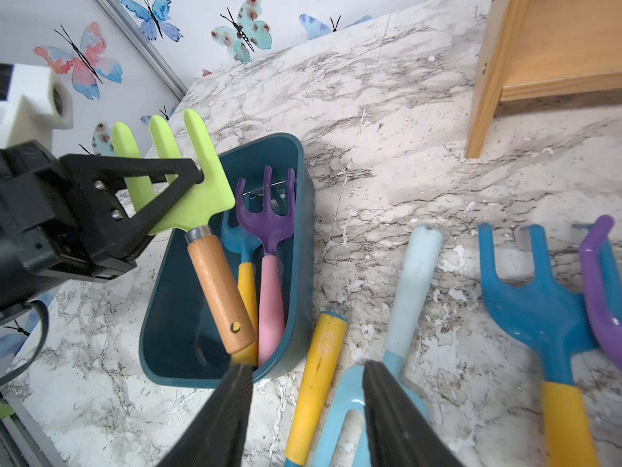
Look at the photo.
Which is more close to camera, the spot at [150, 174] or the spot at [136, 330]?
A) the spot at [136, 330]
B) the spot at [150, 174]
-> B) the spot at [150, 174]
Which is more close to camera, the spot at [603, 290] or the spot at [285, 118]?
A) the spot at [603, 290]
B) the spot at [285, 118]
-> A) the spot at [603, 290]
Which is more close to camera, the spot at [91, 67] or the spot at [432, 61]?
A) the spot at [432, 61]
B) the spot at [91, 67]
-> A) the spot at [432, 61]
If you measured straight from the spot at [432, 61] to the spot at [285, 118] with a ruler, what would you get?
A) 28 millimeters
B) 218 millimeters
C) 110 millimeters
D) 56 millimeters
-> B) 218 millimeters
camera to the spot at [13, 448] distance pls
A) 72 millimeters
B) 157 millimeters
C) 746 millimeters
D) 342 millimeters
-> D) 342 millimeters
Judging from the image, how far is the spot at [91, 67] from the spot at [603, 290]?
A) 198 millimeters
B) 410 millimeters
C) 96 millimeters
D) 848 millimeters
-> D) 848 millimeters
